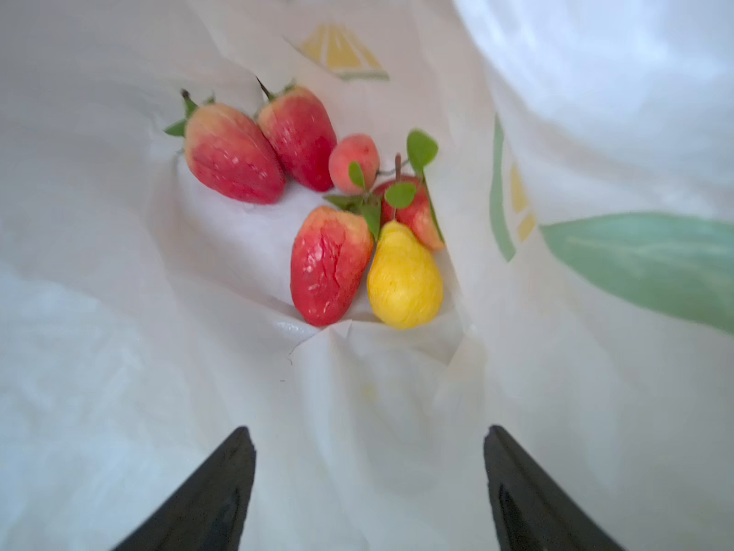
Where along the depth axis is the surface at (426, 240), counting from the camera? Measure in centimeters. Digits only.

22.3

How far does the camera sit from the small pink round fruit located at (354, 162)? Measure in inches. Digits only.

8.6

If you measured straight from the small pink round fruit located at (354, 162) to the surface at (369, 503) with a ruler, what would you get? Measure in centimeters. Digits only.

20.5

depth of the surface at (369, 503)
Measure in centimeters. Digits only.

18.6

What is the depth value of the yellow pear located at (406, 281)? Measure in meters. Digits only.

0.191

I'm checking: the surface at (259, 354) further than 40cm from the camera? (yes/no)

No.

